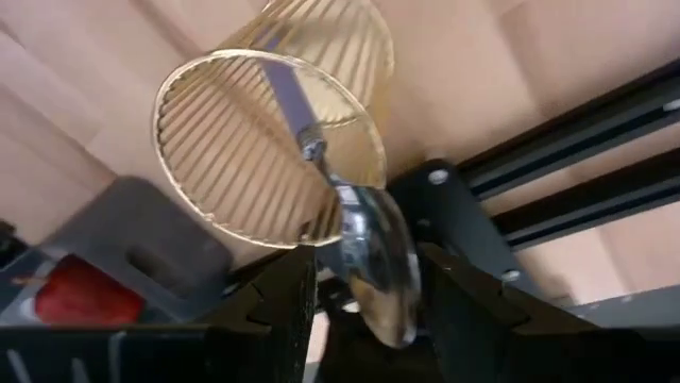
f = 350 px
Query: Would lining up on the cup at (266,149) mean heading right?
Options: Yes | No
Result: No
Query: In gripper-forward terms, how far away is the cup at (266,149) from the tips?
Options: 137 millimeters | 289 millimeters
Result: 137 millimeters
